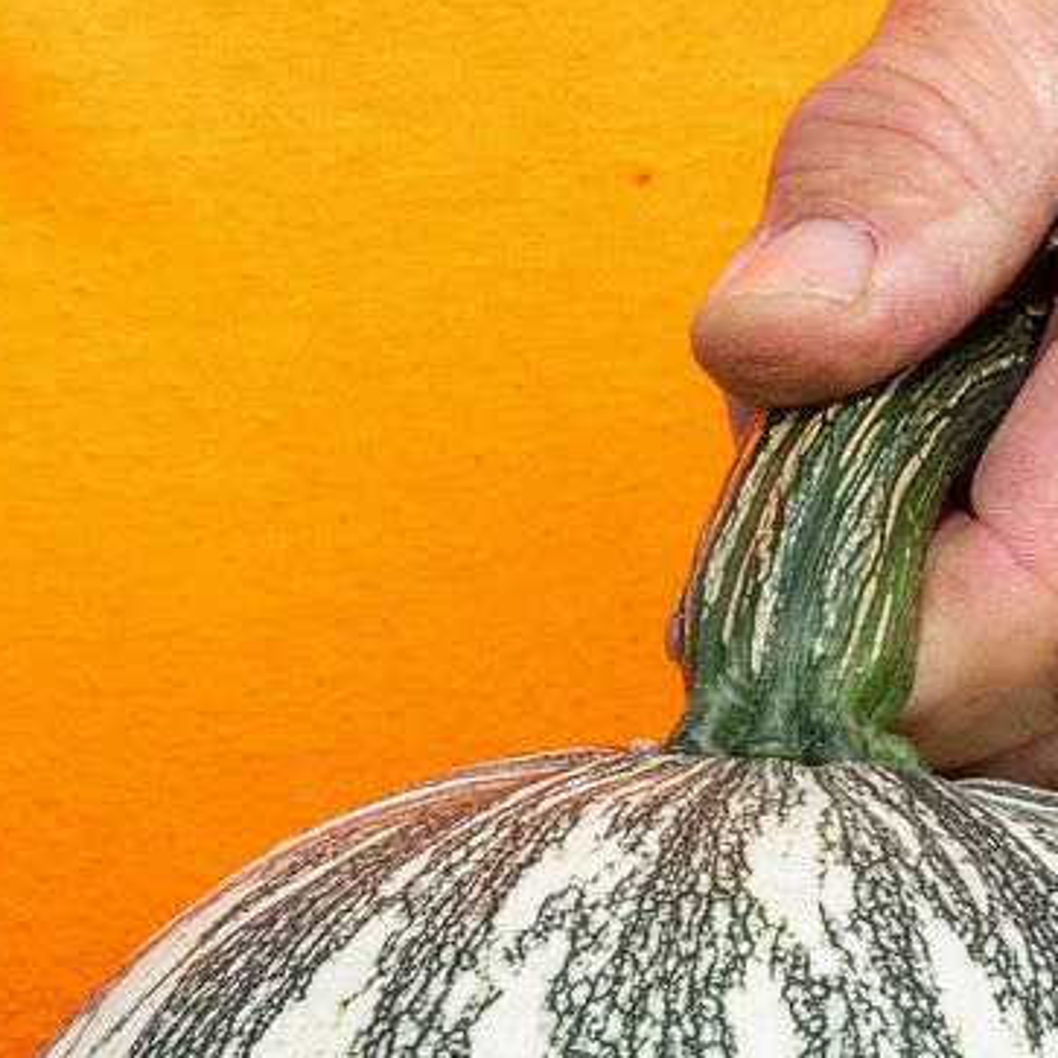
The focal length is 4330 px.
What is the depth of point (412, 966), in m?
0.498
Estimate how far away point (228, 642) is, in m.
0.592
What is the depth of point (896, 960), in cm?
49.0
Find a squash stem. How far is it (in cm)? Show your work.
Pixel: (837, 552)
Edges: (721, 750), (1053, 249)
Apparent size = √((1053 - 721)² + (750 - 249)²) = 601 px
Actual size ≈ 7.4 cm
Depth = focal length × actual size / apparent size = 4330 × 7.4 / 601 = 53.3 cm
